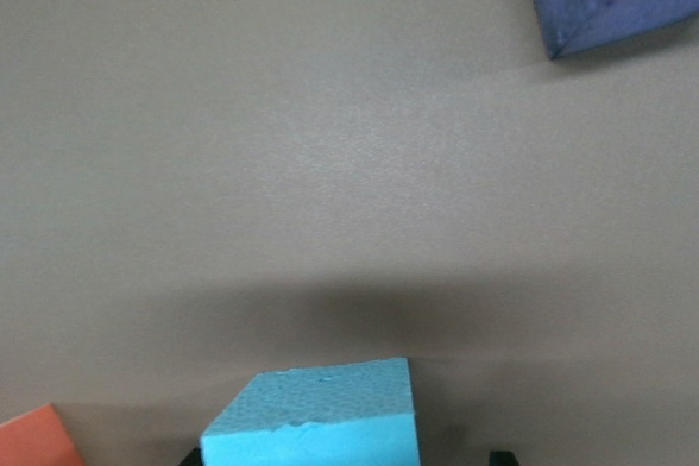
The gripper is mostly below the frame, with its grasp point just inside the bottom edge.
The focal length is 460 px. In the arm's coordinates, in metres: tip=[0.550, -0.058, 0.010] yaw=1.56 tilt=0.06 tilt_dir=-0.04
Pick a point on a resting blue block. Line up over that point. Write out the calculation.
Resting blue block: at (313, 460)
Where the gripper would land: (355, 461)
Gap right in the image ≈ -0.008 m
Gap up in the image ≈ 0.021 m
Image right, in the arm's axes = (cos(yaw), sin(yaw)) = (cos(1.56), sin(1.56)) = (0.011, 1.000)
Image up, in the arm's axes = (-sin(yaw), cos(yaw)) = (-1.000, 0.011)
Move = gap right * image right + gap up * image up = -0.008 * (0.011, 1.000) + 0.021 * (-1.000, 0.011) = (-0.021, -0.008) m
Goal = tip + move = (0.550, -0.058) + (-0.021, -0.008) = (0.529, -0.066) m
Length of the move = sqrt((-0.021)^2 + (-0.008)^2) = 0.022 m
Already lined up (within 0.02 m)? 0.022 >= 0.02, so no
